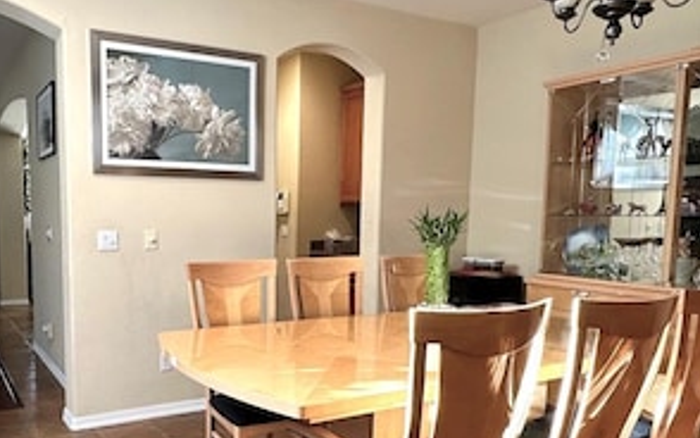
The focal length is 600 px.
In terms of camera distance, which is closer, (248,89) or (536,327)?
(536,327)

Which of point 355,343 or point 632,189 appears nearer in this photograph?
point 355,343

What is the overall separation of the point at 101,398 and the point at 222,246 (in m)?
1.16

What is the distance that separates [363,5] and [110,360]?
2823 millimetres

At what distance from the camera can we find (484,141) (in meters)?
4.80

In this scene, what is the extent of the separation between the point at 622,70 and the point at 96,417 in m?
3.48

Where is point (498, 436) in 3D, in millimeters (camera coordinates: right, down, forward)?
(370, 574, 1595)

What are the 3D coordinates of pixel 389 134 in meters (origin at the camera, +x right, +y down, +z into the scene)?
(0.22, -0.57, 4.40)

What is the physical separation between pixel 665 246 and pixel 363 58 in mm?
2149

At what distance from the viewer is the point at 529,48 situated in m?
4.53

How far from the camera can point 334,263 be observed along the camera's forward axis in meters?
3.12

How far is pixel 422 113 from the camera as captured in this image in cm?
458

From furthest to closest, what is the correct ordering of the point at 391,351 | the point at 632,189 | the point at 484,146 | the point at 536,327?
the point at 484,146 > the point at 632,189 > the point at 391,351 > the point at 536,327

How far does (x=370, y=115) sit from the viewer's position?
4455 mm

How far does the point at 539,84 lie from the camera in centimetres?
445

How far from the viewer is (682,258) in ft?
11.5

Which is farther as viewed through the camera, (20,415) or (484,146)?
(484,146)

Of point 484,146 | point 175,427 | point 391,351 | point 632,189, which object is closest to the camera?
point 391,351

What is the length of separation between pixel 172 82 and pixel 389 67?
5.28ft

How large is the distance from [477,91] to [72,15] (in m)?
2.98

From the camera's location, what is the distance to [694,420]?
88.9 inches

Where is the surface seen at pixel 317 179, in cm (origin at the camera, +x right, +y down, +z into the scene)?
(-34, -32, 533)

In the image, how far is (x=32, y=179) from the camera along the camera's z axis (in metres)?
5.06
